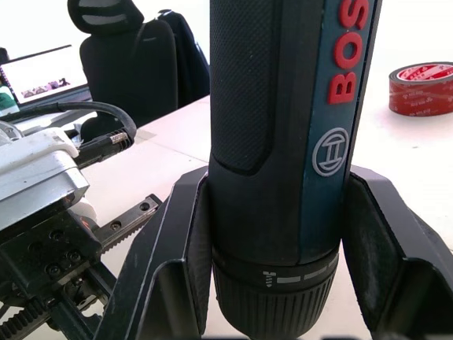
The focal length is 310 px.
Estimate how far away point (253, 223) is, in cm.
7.5
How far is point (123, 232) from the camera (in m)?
0.160
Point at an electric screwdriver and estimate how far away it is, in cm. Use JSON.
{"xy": [291, 39], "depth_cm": 5.8}
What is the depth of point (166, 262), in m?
0.058
